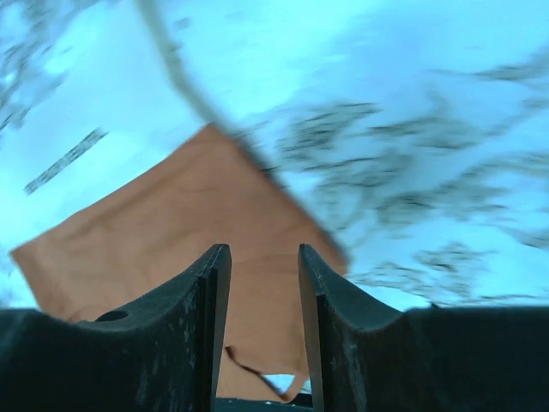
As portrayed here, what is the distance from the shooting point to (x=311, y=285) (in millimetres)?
96

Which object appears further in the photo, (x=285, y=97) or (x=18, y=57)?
(x=18, y=57)

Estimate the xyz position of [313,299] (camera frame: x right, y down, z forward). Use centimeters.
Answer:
(1.0, 2.4, 8.8)

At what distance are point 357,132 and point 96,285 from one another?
0.944ft

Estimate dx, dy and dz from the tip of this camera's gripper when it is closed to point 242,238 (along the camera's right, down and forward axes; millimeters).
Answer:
(-16, -1, 65)

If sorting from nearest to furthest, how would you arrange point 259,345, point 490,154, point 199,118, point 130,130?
point 490,154
point 199,118
point 130,130
point 259,345

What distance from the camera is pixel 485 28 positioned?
0.12 m

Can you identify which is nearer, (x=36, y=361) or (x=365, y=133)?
(x=36, y=361)

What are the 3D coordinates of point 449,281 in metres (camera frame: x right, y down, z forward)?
(0.090, 0.038, 0.175)

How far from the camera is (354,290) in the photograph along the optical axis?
9.1cm

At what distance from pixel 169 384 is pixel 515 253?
160 millimetres

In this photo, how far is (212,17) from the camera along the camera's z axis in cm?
15.6

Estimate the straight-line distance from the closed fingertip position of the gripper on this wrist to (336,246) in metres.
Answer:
0.06

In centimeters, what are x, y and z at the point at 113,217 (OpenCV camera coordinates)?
(-12.5, 0.7, 25.5)

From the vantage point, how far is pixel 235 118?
0.18 meters

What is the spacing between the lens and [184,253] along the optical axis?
243 mm

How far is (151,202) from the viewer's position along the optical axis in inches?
9.05

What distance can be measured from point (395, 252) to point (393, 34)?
105mm

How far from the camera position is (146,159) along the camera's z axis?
21.6 centimetres

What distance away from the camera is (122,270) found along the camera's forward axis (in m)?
0.29

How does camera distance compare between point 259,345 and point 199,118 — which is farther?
point 259,345

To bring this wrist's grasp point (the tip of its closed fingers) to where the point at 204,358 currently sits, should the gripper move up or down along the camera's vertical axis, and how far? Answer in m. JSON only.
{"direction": "down", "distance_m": 0.024}

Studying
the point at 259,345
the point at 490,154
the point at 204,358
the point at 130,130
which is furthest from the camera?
the point at 259,345

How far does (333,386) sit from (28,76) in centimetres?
26.8

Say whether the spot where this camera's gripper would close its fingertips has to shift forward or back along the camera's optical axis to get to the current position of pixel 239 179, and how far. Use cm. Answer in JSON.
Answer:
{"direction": "forward", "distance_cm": 4.6}

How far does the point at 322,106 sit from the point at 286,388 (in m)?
0.23

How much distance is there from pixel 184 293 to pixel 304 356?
18.9 cm
